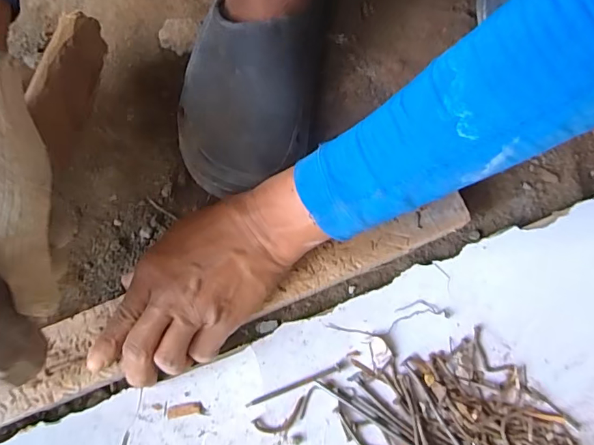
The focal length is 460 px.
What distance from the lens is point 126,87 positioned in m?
0.435

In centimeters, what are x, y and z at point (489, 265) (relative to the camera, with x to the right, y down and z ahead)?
(15.6, 3.5, 37.0)

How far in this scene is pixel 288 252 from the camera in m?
0.312

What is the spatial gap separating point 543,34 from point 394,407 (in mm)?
267

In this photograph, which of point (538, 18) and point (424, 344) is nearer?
point (538, 18)

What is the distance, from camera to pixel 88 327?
1.134ft

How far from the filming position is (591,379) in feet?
1.120

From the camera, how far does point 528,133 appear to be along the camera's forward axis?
214 mm

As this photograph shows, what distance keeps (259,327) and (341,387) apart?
0.264 ft

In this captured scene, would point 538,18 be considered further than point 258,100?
No

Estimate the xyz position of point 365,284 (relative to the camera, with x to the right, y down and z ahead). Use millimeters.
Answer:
(58, 53, 383)

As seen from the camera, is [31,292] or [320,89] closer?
[31,292]

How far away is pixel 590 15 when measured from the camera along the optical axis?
180 mm

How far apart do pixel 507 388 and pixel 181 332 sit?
245 mm

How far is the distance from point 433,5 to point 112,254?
40.5 centimetres

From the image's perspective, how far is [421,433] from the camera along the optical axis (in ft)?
1.087

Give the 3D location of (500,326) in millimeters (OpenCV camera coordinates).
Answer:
(159, 81, 356)

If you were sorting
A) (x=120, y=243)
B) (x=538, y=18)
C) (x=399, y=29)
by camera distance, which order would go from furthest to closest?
(x=399, y=29), (x=120, y=243), (x=538, y=18)

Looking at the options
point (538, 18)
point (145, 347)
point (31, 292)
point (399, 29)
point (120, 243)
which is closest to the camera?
point (538, 18)

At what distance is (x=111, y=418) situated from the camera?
1.126ft

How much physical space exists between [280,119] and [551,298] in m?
0.261

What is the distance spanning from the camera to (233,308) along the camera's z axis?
31.9cm

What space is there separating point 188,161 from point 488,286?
266 millimetres
